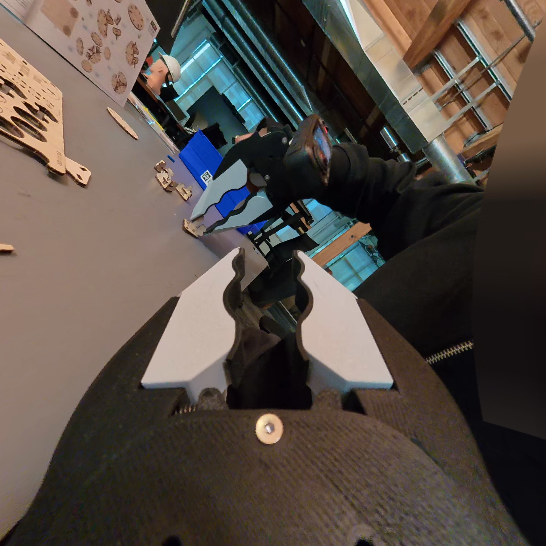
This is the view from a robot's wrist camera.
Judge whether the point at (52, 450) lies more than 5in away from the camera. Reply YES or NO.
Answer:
NO.
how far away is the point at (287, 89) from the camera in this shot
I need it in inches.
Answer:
Roughly 193.1in from the viewpoint.
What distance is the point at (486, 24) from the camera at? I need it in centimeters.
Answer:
About 210.2cm from the camera.
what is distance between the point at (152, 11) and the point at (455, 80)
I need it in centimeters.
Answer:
Close to 314.2cm.
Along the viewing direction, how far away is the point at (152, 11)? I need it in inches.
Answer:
That's 17.3in.
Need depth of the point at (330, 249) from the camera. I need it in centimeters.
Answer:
310.1cm or so.
